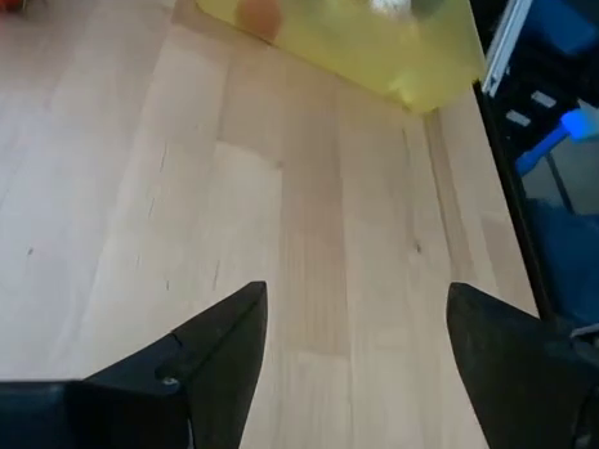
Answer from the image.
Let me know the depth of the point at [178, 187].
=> Maybe 0.245 m.
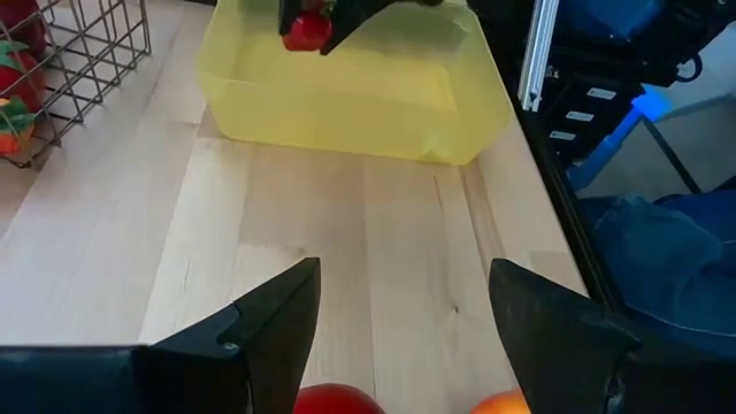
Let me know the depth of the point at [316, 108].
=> Maybe 0.287 m.
